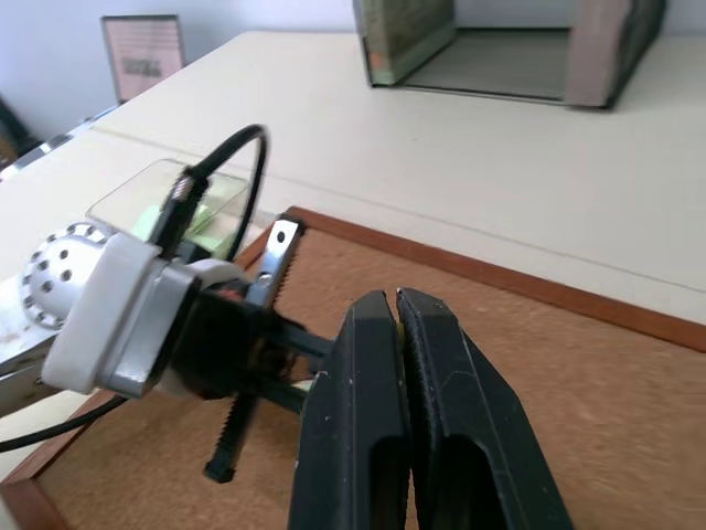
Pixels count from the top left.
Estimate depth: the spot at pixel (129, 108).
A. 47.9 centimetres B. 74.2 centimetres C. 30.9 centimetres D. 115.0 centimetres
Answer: B
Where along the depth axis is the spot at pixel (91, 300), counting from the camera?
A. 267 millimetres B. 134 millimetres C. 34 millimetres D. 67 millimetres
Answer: B
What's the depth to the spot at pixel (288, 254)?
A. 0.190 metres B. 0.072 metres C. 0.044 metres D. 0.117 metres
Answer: A
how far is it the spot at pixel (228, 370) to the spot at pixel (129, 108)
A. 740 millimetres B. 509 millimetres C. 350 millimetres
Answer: A
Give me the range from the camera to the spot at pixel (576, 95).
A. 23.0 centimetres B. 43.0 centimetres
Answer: B
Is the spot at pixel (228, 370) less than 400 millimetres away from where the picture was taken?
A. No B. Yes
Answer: B
